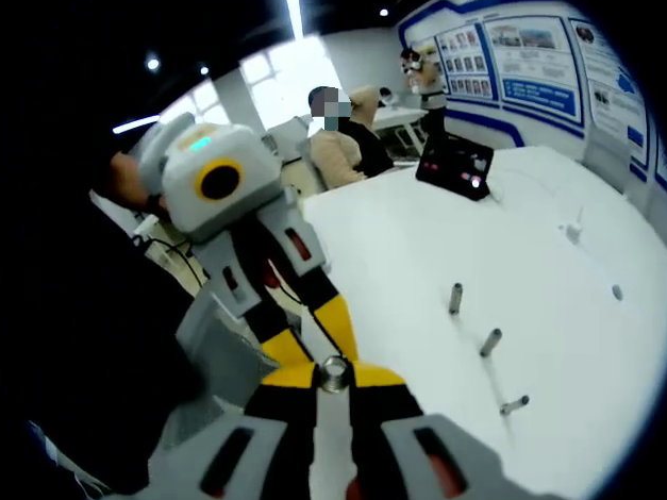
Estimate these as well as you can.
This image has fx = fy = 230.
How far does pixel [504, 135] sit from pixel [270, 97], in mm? 3964 millimetres
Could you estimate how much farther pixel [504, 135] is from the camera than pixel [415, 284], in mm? 1515 millimetres
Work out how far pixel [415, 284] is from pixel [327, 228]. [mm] 283 millimetres
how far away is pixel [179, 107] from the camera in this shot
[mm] 3085 millimetres
